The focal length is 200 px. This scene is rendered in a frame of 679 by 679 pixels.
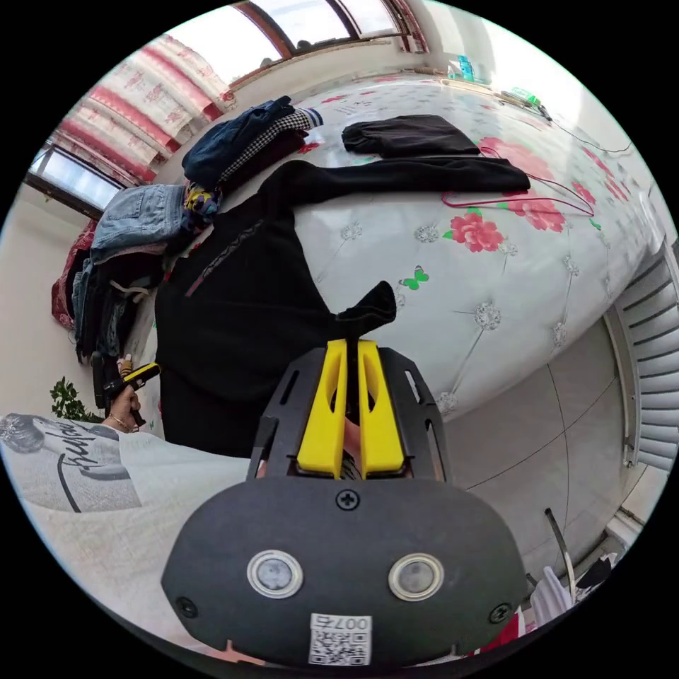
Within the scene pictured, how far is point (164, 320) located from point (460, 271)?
78.4 cm

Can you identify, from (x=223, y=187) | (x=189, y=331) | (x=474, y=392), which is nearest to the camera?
(x=474, y=392)

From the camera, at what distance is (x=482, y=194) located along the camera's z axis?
0.272 meters

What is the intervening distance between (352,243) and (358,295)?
0.362ft

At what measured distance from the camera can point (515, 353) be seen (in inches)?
8.54

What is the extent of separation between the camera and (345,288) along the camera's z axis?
323 millimetres

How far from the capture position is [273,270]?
1.203 feet

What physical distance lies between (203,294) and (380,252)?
47.2 cm

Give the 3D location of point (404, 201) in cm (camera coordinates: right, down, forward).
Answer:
(13.1, -29.0, 32.4)

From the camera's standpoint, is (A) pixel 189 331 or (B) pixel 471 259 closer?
(B) pixel 471 259

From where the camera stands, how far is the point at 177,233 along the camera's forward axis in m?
0.552

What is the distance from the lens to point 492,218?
10.22 inches

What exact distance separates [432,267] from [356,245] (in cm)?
14.0

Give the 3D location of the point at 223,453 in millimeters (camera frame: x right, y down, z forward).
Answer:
(-252, 232, 349)

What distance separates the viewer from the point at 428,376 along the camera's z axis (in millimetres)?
255

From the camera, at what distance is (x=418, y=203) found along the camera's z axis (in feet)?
1.027

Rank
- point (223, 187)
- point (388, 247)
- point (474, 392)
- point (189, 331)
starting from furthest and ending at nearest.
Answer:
point (223, 187) > point (189, 331) > point (388, 247) > point (474, 392)

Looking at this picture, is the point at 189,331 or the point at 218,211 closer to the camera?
the point at 189,331

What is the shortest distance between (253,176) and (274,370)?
0.779m

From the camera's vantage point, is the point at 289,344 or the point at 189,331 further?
the point at 189,331

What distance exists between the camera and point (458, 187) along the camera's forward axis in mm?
282

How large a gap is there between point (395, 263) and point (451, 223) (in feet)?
0.463

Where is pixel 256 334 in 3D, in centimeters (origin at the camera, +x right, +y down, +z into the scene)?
(-15.6, -2.0, 35.4)
